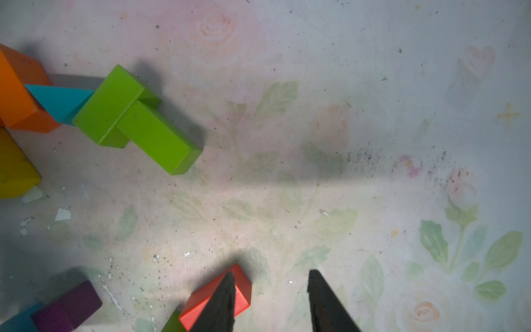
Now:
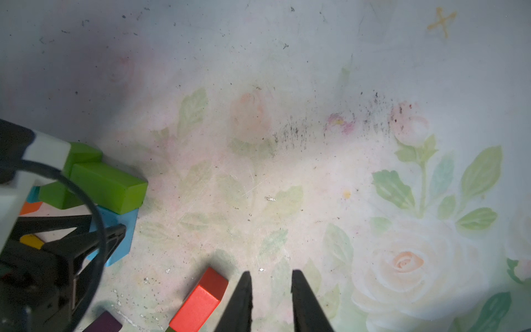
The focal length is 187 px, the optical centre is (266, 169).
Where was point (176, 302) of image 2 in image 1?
[183, 293]
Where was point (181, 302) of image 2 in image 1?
[188, 294]
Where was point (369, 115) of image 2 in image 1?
[434, 168]
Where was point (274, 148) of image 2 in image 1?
[344, 165]
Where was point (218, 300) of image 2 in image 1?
[248, 303]
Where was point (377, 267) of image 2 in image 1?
[400, 310]
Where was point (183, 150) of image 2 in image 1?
[253, 133]
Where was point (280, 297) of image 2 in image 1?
[300, 316]
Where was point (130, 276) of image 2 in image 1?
[139, 248]
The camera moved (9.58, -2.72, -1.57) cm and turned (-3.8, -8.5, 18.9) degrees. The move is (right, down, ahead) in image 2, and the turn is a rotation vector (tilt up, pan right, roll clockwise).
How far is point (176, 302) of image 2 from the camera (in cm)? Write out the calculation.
Same point in image 1: (183, 293)
Lens distortion: small, but non-square pixels can throw off triangulation
Estimated depth ≈ 23.2 cm
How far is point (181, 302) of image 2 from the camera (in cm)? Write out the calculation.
Same point in image 1: (188, 294)
Lens distortion: small, but non-square pixels can throw off triangulation
Estimated depth ≈ 23.1 cm
